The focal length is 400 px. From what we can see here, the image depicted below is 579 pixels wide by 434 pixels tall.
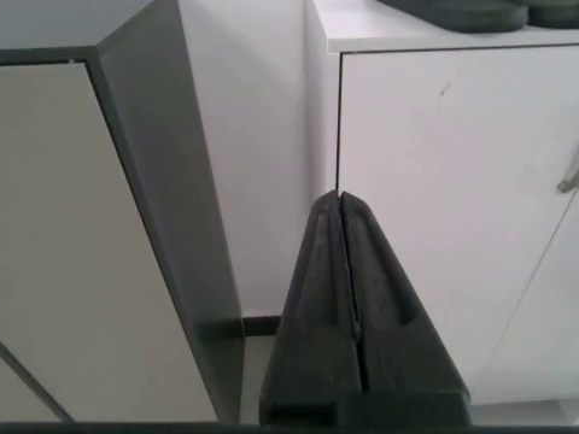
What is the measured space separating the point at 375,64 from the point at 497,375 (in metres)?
0.424

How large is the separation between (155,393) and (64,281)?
0.663ft

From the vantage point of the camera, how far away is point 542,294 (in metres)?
0.363

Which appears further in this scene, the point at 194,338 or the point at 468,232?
the point at 194,338

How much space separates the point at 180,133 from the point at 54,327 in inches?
8.72

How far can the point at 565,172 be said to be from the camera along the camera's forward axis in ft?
0.908

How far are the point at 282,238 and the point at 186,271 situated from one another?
224 millimetres

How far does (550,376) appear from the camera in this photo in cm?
47.6

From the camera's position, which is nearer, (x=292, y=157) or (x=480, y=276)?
(x=480, y=276)

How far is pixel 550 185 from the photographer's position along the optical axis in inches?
11.10

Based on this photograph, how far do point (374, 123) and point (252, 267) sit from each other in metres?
0.424

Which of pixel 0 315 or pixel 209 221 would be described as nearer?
pixel 0 315

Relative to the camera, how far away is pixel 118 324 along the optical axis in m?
0.378

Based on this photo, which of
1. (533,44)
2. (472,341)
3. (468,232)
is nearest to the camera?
(533,44)

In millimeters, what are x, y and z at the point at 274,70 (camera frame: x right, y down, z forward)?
(-17, -165, 445)

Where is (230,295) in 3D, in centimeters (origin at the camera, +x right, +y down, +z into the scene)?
(-9.0, 12.3, 61.6)

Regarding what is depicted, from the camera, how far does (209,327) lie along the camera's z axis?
47.7 cm

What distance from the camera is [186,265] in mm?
396

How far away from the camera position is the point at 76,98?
0.795ft

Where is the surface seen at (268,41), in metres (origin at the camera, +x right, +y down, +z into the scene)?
(-0.022, -0.189, 0.427)

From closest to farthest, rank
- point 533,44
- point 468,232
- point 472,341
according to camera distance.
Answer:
point 533,44 → point 468,232 → point 472,341

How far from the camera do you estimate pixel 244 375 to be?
683 millimetres

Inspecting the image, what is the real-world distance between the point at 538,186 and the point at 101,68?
309 mm
